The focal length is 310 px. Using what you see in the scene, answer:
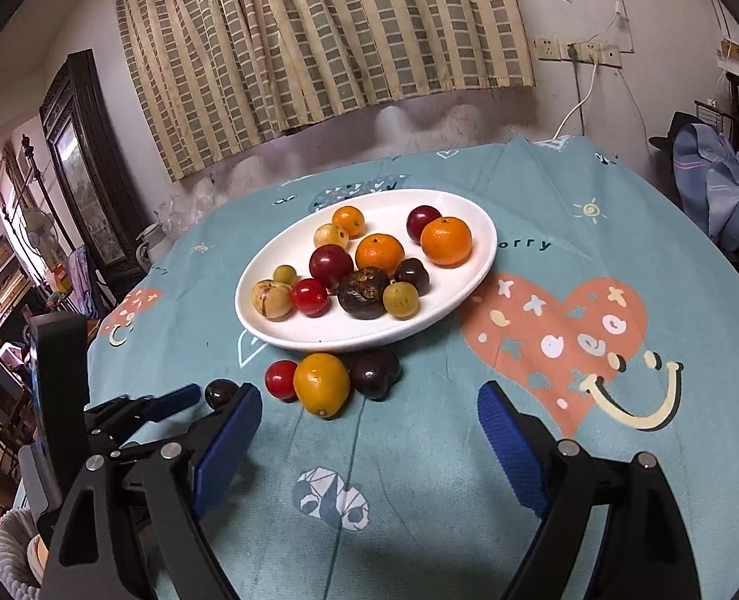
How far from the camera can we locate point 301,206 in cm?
50.5

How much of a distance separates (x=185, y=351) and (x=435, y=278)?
27.0 centimetres

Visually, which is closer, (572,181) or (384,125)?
(572,181)

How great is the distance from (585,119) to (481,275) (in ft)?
3.347

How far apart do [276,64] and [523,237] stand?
91.5cm

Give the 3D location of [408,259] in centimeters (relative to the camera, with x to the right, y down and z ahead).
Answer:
(3.2, -3.3, 25.1)

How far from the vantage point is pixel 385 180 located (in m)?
0.446

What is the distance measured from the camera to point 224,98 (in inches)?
34.60

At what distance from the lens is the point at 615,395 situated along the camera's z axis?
5.28 inches

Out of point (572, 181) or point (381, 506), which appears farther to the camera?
point (572, 181)

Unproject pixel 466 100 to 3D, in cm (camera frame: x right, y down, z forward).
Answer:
(31.7, -65.6, 82.2)

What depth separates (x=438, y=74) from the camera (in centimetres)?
74.5

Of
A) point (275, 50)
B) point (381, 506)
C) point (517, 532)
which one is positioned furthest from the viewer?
point (275, 50)

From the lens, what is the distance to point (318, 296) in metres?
0.257

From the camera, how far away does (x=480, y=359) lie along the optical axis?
0.635 feet

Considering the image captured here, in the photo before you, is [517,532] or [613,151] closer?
[517,532]

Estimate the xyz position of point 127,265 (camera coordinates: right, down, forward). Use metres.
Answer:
(-1.315, -0.189, 1.287)

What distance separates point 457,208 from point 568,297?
0.510 feet

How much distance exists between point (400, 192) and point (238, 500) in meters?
0.359

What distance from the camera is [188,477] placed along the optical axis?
60 millimetres

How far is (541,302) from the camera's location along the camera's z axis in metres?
0.207

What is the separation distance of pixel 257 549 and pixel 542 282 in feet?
0.910

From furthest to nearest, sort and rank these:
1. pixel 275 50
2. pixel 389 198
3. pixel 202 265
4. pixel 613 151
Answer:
pixel 613 151, pixel 275 50, pixel 202 265, pixel 389 198
